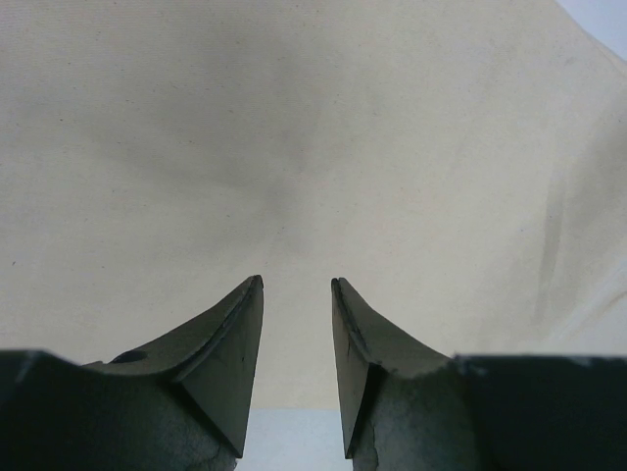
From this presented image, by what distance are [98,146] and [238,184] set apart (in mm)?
59

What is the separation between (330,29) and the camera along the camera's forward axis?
0.150 meters

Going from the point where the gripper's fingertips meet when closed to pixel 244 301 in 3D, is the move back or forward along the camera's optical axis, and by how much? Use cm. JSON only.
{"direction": "back", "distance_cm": 3.7}

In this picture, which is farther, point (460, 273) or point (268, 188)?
point (460, 273)

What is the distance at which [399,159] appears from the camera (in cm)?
19.9

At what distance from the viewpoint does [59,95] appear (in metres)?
0.136

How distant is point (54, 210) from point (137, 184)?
35 mm

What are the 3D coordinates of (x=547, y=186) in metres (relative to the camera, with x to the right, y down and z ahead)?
(0.152, -0.034, 0.247)

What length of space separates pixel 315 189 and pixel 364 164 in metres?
0.028

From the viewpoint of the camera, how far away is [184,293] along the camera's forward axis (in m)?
0.209

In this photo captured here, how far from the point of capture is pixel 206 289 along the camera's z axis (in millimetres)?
212

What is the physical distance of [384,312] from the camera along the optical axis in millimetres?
276

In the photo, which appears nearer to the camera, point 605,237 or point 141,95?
point 141,95

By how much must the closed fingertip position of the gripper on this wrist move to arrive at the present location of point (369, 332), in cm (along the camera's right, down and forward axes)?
(1.9, 0.4, -5.9)

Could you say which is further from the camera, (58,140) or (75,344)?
(75,344)

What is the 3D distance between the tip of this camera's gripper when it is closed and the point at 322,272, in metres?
0.083

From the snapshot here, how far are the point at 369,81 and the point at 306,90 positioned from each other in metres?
0.029

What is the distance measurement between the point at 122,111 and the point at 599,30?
225 millimetres

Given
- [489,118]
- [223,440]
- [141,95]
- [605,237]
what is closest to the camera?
[223,440]

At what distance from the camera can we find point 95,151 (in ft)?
0.496

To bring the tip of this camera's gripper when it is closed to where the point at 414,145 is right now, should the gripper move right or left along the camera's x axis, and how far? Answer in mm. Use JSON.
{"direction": "right", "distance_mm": 58}

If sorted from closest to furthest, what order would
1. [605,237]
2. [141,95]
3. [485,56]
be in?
1. [141,95]
2. [485,56]
3. [605,237]

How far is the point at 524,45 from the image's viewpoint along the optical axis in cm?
18.0

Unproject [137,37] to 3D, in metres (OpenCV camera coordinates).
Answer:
(-0.061, -0.070, 0.133)

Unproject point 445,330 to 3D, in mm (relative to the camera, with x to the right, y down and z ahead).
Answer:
(111, 74, 317)

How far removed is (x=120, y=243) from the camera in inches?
7.05

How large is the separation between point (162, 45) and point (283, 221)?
9.5 cm
